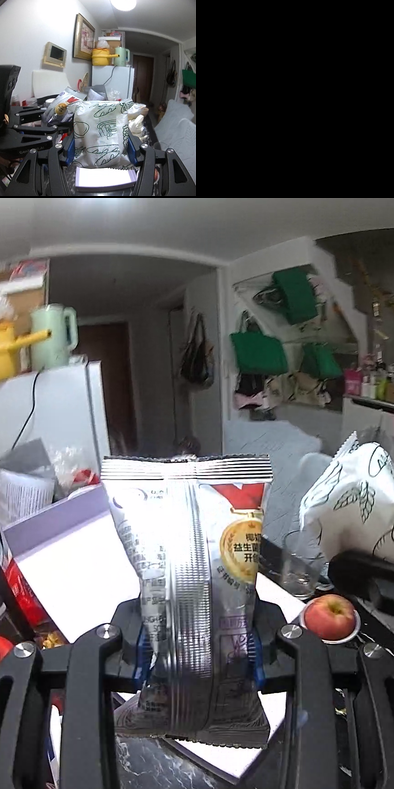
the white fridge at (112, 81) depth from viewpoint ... 1.062 meters
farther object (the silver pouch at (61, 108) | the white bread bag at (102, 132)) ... The silver pouch
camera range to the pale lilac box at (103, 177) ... 0.273 meters
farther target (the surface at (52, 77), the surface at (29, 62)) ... The surface at (52, 77)
